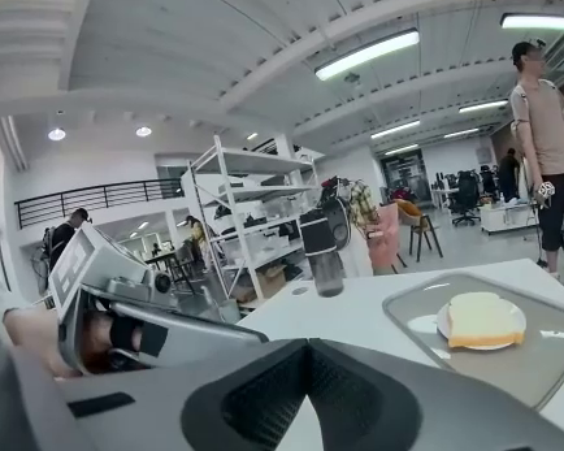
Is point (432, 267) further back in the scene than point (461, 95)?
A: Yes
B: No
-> B: No
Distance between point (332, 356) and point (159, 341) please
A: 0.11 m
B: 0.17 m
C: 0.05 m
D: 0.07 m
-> A: 0.11 m
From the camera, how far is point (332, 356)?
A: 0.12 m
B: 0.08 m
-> B: 0.08 m
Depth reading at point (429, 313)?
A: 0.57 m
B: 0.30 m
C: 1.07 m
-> B: 0.30 m
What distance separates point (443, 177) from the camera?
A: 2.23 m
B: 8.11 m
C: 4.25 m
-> C: 4.25 m
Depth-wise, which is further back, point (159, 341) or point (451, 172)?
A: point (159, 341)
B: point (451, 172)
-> B: point (451, 172)
